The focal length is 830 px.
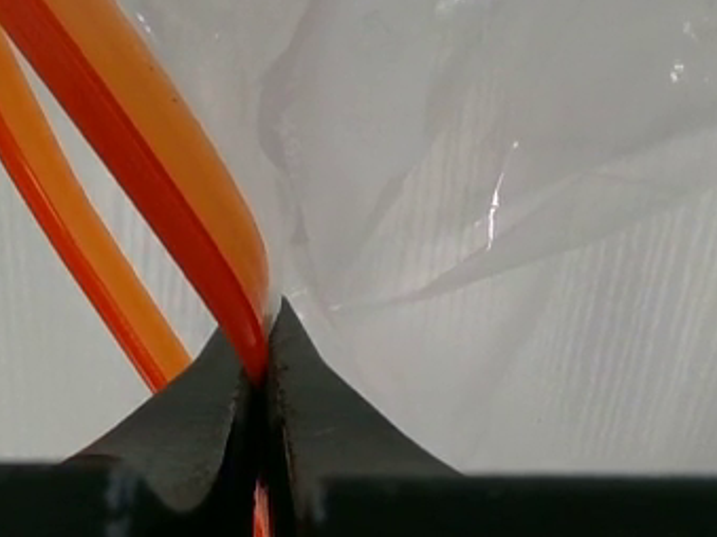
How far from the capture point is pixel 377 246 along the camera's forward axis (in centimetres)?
31.0

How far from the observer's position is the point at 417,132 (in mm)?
299

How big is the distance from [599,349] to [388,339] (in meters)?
0.083

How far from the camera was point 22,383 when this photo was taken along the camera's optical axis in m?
0.311

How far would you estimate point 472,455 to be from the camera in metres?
0.343

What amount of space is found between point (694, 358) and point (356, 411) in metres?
0.270

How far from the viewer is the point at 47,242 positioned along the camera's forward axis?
0.965 feet

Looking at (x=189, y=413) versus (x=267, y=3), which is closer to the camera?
(x=189, y=413)

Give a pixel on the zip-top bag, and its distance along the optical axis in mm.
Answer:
(591, 22), 294 mm

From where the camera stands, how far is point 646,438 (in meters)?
0.350

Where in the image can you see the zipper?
(62, 1)

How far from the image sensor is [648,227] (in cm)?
32.1

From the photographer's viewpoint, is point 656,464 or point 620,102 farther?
point 656,464

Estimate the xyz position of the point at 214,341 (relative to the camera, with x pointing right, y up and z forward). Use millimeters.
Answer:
(-24, -11, 135)

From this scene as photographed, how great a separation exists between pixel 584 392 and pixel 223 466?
10.78 inches

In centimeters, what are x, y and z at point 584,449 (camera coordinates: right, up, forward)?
(9.0, -7.2, 34.8)

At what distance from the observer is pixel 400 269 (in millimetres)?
314

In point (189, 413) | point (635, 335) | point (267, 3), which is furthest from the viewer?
point (635, 335)

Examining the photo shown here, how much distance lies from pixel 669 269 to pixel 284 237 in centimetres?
14.6
